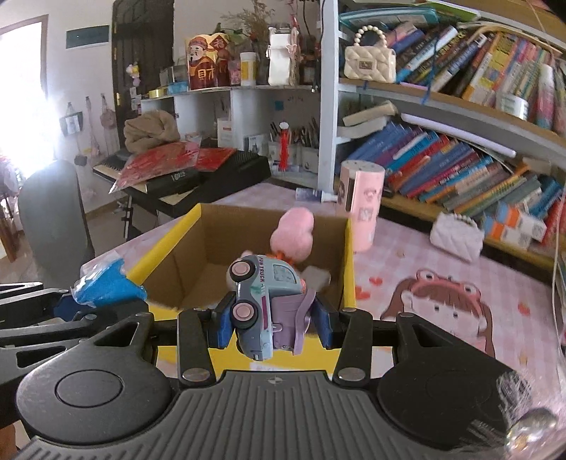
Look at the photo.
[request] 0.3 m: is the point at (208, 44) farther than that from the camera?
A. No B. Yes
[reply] B.
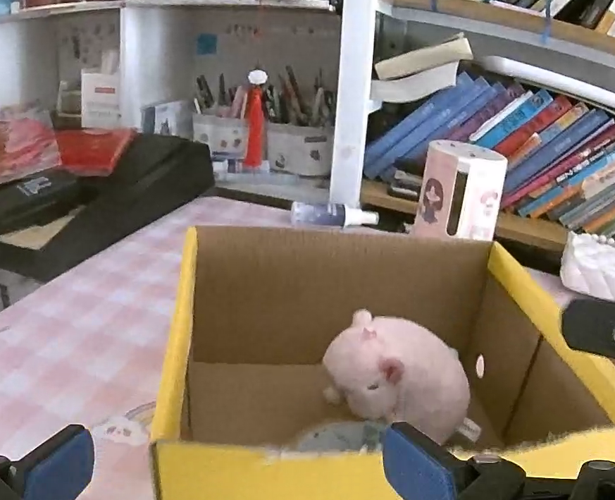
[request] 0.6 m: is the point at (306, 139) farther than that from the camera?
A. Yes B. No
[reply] A.
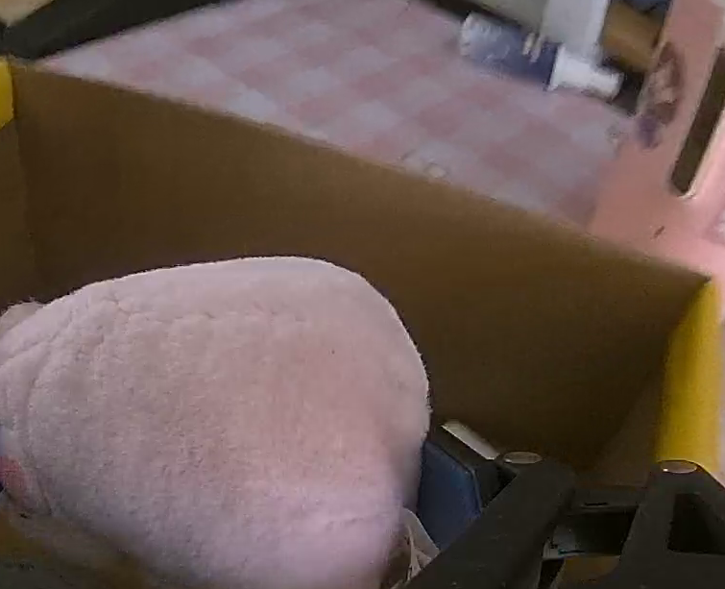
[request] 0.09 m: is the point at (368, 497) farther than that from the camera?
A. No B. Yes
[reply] B.
